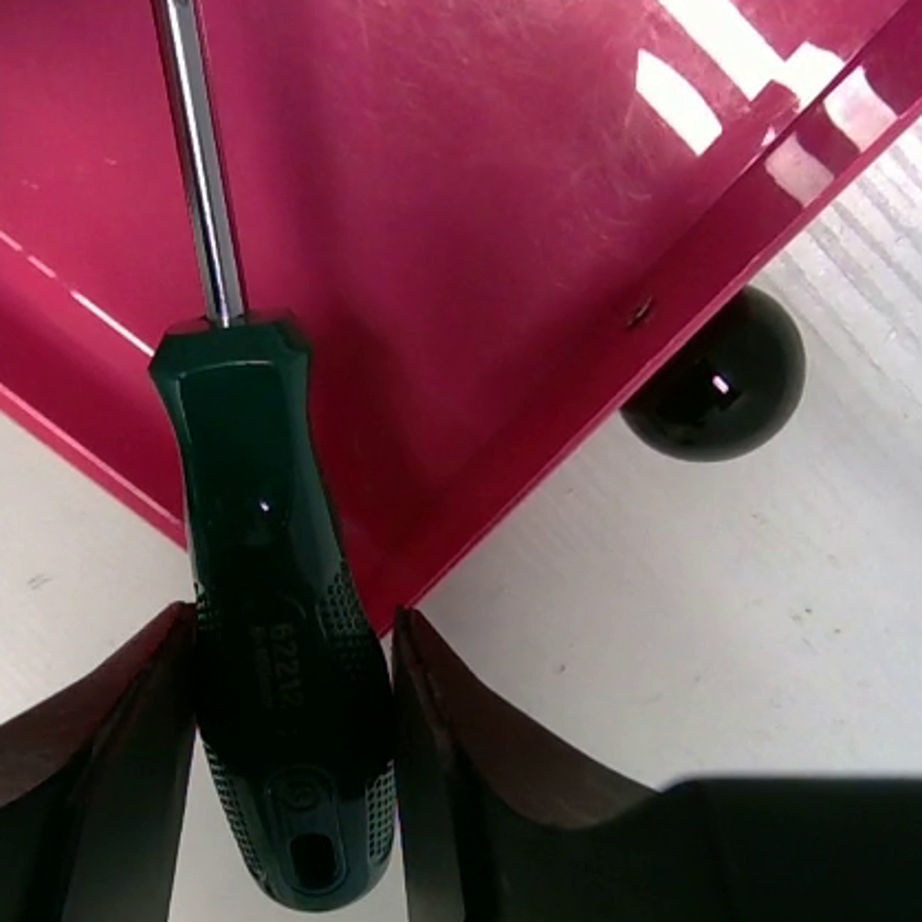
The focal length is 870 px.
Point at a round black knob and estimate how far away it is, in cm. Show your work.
Location: (727, 392)
Endpoints: (686, 346), (772, 435)
Span in pixels = √((772 - 686)² + (435 - 346)²) = 124 px
Actual span ≈ 2.1 cm
Distance = focal length · actual span / span in pixels = 870 · 2.1 / 124 = 14.7 cm
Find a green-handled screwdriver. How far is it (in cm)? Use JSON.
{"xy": [293, 700], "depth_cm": 12.9}
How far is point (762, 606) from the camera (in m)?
0.185
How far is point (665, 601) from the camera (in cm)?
19.0
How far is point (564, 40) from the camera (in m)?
0.147
